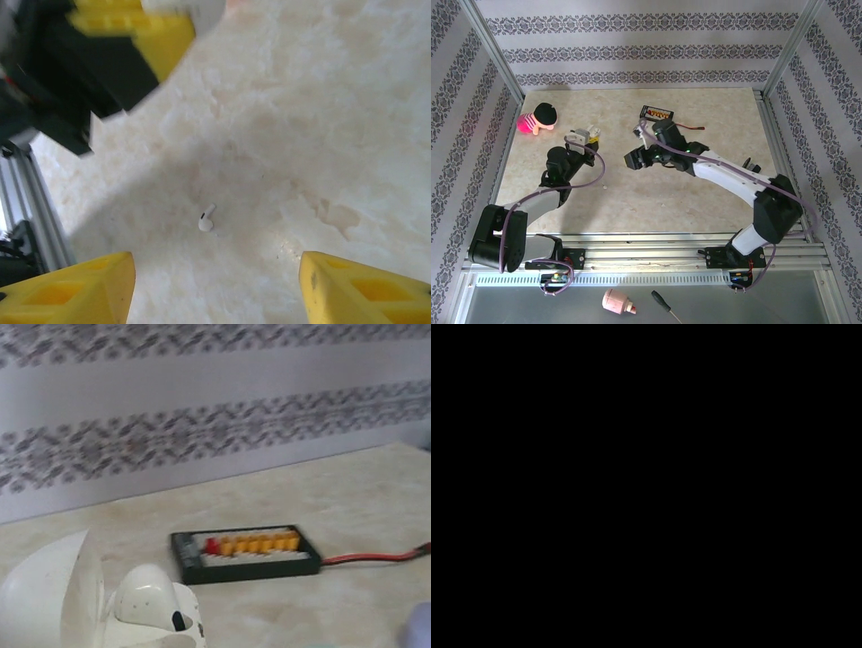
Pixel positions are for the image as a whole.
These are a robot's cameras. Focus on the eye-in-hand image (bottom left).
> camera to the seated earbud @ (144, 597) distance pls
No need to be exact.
0.09 m
